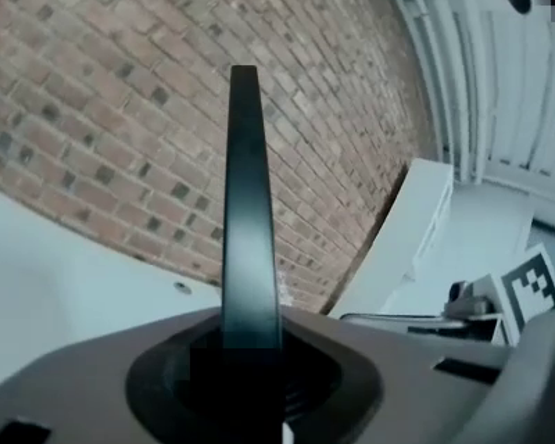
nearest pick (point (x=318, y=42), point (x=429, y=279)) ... Point (x=318, y=42)
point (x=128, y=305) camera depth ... 33.3 cm
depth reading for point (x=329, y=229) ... 103.2 cm
